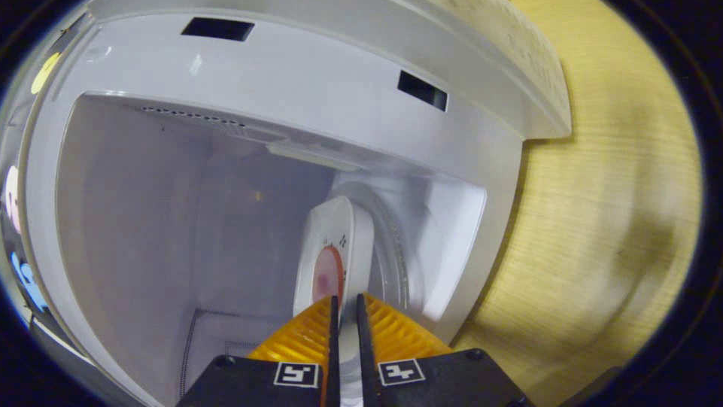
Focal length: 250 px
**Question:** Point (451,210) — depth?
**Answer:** 4.8 in

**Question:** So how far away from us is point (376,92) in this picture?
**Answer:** 2.8 in

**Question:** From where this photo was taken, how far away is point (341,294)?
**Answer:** 5.1 in

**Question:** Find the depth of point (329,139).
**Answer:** 3.0 in

